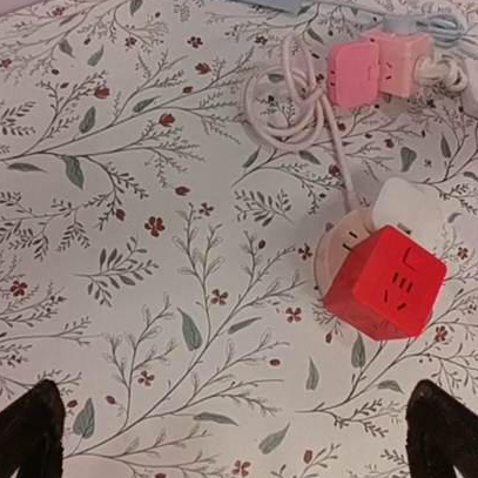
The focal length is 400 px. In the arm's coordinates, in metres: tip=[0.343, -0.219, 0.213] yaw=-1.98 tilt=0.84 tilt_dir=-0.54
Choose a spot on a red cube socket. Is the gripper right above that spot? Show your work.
Red cube socket: pixel (388, 281)
Spot straight below the gripper: (195, 378)
Error right in the image ~ 0.119 m
Error up in the image ~ 0.062 m
Image right, in the arm's axes = (cos(yaw), sin(yaw)) = (cos(-1.98), sin(-1.98)) = (-0.398, -0.917)
Image up, in the arm's axes = (-sin(yaw), cos(yaw)) = (0.917, -0.398)
Move = error right * image right + error up * image up = 0.119 * (-0.398, -0.917) + 0.062 * (0.917, -0.398) = (0.009, -0.134) m
New position = tip + move = (0.343, -0.219) + (0.009, -0.134) = (0.352, -0.353) m
Length of the move = sqrt(0.009**2 + (-0.134)**2) = 0.134 m
Lined up (within 0.02 m)? 0.134 >= 0.02, so no
